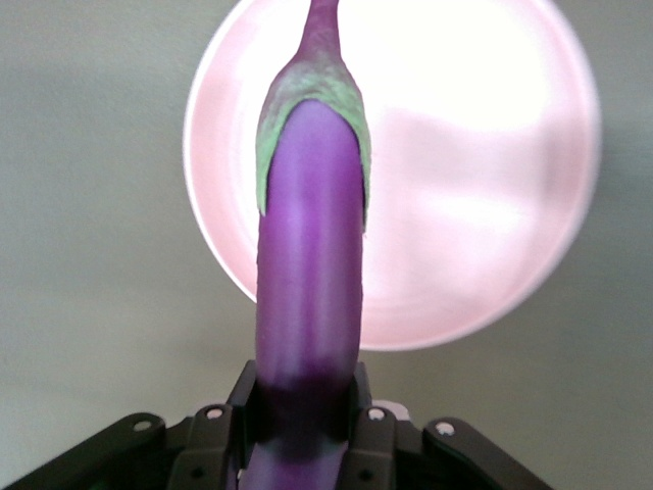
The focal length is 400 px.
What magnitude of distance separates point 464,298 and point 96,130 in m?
0.24

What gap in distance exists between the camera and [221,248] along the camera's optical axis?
0.22m

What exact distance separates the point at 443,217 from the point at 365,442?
0.448 ft

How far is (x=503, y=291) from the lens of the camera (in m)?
0.20

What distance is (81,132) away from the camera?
238mm

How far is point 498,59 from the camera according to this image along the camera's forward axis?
7.01 inches

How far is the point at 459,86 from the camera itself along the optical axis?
0.19 m

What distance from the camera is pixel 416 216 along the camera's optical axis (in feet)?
0.69

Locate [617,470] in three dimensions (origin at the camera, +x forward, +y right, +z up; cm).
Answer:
(25.3, 18.6, -14.2)

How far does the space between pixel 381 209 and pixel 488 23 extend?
0.320 feet

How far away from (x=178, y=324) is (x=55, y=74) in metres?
0.17

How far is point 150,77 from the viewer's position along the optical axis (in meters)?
0.22

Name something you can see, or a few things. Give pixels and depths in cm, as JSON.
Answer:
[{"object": "eggplant", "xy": [311, 296], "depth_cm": 11.0}]

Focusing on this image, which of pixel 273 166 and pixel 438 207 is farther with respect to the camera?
pixel 438 207

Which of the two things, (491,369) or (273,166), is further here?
(491,369)

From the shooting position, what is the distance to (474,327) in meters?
0.21

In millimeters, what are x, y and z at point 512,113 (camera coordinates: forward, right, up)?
(185, 86, 64)

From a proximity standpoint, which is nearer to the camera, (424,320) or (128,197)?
(424,320)
